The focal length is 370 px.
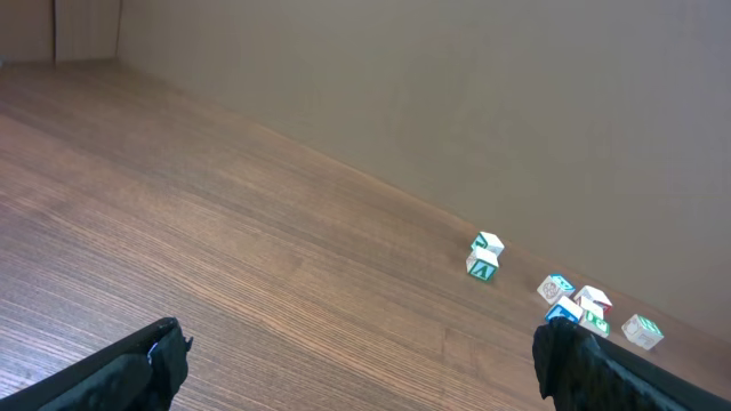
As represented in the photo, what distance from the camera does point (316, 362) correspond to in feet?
0.953

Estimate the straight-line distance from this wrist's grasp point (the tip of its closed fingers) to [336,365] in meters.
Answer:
0.221

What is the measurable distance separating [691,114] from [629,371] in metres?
0.614

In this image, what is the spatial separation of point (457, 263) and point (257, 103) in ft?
1.363

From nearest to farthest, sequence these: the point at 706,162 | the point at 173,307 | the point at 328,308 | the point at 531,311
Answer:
the point at 173,307 → the point at 328,308 → the point at 531,311 → the point at 706,162

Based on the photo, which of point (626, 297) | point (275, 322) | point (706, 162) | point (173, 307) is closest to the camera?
point (173, 307)

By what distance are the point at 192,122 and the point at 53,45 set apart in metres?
0.226

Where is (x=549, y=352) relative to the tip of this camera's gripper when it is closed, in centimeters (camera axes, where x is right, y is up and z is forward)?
(4.8, -0.4, -0.1)

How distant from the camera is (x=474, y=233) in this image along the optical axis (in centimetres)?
60.9

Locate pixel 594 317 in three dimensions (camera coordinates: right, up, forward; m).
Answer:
(0.287, -0.140, 0.461)

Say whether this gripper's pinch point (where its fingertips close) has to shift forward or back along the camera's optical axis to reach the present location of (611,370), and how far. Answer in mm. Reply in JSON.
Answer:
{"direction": "back", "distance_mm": 24}

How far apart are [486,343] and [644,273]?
411 mm

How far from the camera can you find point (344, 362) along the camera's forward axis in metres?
0.301

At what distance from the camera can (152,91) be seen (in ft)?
1.908

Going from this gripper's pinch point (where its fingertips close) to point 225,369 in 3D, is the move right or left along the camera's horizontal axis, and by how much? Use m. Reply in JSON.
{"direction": "left", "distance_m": 0.097}

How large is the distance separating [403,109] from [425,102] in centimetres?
3.5

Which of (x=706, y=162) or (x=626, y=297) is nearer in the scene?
(x=706, y=162)

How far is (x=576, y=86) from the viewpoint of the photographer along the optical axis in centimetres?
51.8

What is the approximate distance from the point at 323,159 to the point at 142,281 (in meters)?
0.374

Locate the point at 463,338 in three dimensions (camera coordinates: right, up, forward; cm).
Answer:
(10.0, -13.6, 38.1)

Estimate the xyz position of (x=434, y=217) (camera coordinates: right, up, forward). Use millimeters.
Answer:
(110, -18, 598)

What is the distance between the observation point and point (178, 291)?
29.5cm

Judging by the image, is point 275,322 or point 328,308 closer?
point 275,322

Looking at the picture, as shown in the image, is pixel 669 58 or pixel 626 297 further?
pixel 626 297

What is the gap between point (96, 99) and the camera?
19.46 inches

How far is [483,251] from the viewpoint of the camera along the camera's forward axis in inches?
19.68

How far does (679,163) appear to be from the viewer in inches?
21.06
